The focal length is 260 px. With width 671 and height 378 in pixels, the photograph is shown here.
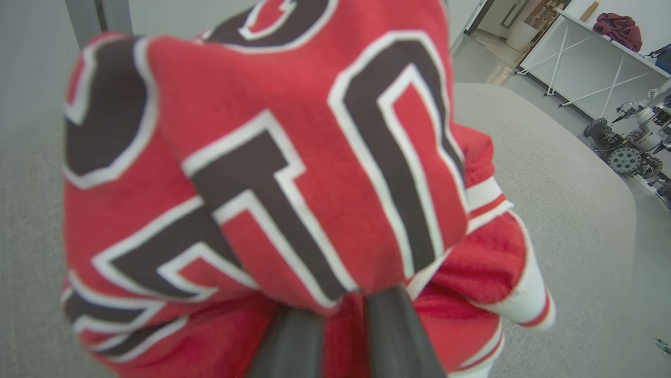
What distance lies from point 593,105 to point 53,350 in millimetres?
3960

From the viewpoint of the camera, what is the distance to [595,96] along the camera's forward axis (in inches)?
102.62

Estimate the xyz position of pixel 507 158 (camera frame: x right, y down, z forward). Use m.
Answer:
(0.268, -0.045, 0.395)

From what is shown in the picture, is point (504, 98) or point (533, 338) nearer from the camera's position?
point (533, 338)

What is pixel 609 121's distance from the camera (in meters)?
2.210

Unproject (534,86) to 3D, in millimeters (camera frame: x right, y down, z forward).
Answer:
(2333, -1180, 2944)

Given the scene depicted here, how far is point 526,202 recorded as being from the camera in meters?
0.332

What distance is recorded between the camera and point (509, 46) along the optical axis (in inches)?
141.95

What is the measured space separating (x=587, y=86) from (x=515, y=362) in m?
3.760

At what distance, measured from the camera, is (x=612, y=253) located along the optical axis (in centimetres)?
34.0

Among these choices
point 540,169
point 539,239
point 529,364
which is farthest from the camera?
point 540,169

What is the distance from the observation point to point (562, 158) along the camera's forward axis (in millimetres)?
500

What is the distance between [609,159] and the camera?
81.17 inches

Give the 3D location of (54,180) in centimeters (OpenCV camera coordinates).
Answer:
(-20.1, -0.5, 17.6)

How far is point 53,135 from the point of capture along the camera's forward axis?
19.9 cm

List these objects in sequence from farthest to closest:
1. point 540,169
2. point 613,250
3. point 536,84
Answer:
point 536,84
point 540,169
point 613,250

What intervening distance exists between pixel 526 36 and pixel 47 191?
4.737 m

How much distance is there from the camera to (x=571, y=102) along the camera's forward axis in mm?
2782

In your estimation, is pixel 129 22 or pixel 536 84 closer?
pixel 129 22

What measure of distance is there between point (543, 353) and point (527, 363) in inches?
0.98

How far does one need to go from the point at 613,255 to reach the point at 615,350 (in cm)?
17.1

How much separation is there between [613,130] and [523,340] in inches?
120.93
